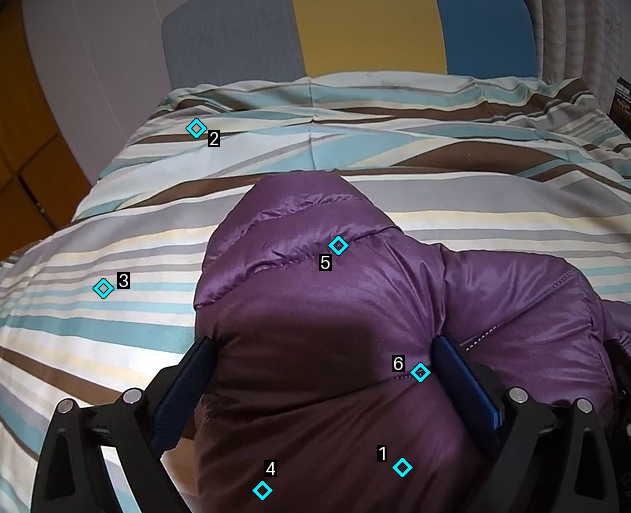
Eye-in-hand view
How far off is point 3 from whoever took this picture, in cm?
18.8 cm
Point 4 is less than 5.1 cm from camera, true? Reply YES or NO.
NO
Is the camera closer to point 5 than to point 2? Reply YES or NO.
YES
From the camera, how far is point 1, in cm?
6.5 cm
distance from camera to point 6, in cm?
9.5 cm
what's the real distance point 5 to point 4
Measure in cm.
9.9 cm
